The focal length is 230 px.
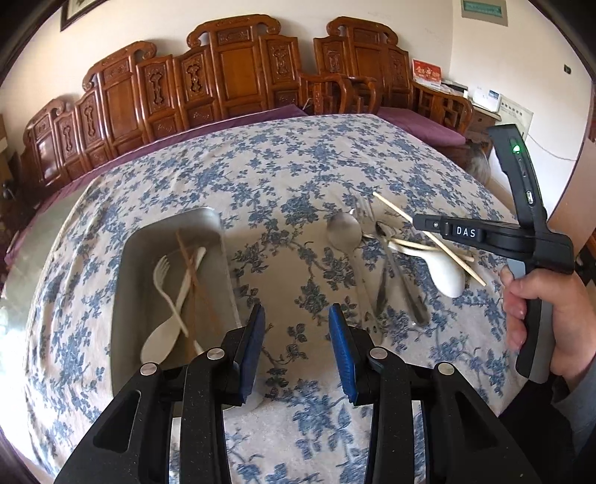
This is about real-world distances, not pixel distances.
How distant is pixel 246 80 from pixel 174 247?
1175 millimetres

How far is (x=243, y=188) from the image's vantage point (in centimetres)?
35.5

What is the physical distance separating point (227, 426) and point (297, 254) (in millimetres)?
194

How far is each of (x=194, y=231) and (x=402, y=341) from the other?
254mm

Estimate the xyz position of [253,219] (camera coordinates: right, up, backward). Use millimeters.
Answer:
(-59, 45, -303)

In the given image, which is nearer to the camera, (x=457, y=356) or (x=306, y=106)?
(x=457, y=356)

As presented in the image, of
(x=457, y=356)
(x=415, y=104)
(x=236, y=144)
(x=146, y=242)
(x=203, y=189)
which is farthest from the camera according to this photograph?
(x=415, y=104)

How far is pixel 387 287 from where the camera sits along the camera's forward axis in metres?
0.227

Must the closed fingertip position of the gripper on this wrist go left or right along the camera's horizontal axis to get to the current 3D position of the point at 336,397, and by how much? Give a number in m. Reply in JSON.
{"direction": "right", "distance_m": 0.032}

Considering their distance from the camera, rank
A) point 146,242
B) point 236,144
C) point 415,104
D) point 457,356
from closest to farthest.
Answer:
1. point 457,356
2. point 146,242
3. point 236,144
4. point 415,104

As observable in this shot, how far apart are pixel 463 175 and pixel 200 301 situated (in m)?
0.556

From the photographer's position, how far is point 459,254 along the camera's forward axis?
23.7cm

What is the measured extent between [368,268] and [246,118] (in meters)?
1.081

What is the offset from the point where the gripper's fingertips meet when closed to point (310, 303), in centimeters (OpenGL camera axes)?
(1.2, -1.4, -8.9)

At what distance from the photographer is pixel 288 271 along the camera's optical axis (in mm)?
246

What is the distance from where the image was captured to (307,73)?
103.0 cm

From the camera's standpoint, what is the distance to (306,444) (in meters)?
0.133

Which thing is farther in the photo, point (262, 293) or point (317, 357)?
point (262, 293)

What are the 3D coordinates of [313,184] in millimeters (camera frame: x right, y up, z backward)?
(25, 110, -355)

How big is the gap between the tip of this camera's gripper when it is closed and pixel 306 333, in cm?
7.9

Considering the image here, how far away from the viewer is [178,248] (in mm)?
258

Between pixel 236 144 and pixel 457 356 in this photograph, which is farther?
pixel 236 144

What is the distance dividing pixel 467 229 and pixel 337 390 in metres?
0.163

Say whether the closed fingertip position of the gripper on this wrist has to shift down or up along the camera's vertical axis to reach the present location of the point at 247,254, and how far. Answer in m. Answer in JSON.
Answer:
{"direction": "up", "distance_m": 0.034}

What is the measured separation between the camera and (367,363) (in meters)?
0.072

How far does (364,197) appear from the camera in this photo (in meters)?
0.331

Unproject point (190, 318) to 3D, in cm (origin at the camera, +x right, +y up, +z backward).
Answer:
(-10.7, -6.6, -20.6)
